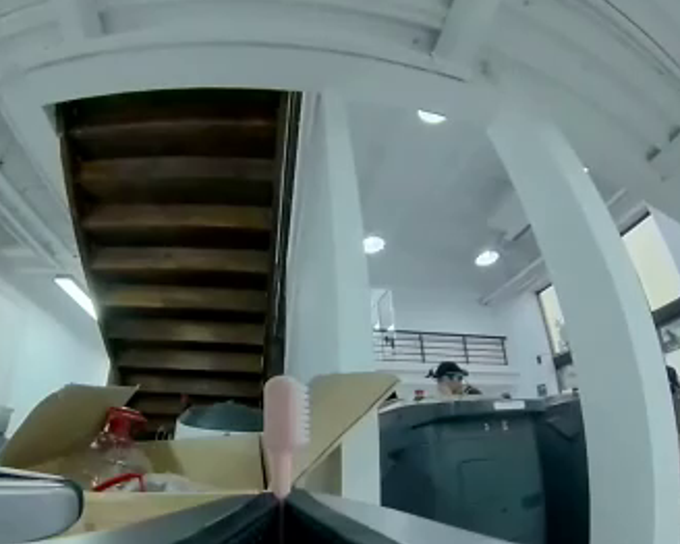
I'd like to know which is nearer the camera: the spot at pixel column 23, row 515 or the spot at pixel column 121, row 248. spot at pixel column 23, row 515
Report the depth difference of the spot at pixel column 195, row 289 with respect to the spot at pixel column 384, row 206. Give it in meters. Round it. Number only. -3.4
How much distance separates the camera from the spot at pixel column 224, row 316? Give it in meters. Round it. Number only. 2.1
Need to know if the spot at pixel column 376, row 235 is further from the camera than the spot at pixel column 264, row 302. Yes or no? Yes.
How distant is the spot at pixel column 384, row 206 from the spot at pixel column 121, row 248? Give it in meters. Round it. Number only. 4.3
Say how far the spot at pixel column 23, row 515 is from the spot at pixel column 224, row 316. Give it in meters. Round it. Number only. 2.1
